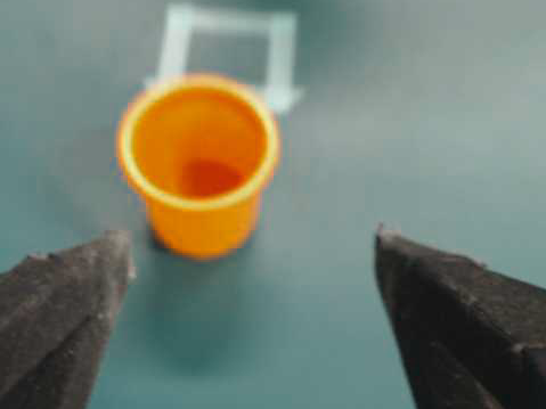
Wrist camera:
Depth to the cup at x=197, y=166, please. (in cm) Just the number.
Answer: 31.5
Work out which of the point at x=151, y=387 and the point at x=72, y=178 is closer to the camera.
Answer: point at x=151, y=387
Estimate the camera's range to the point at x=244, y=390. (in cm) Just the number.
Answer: 28.1
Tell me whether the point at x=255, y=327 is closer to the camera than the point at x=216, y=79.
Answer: yes
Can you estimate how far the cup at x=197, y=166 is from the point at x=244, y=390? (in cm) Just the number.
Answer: 9.8
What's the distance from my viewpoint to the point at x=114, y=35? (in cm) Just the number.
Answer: 37.0
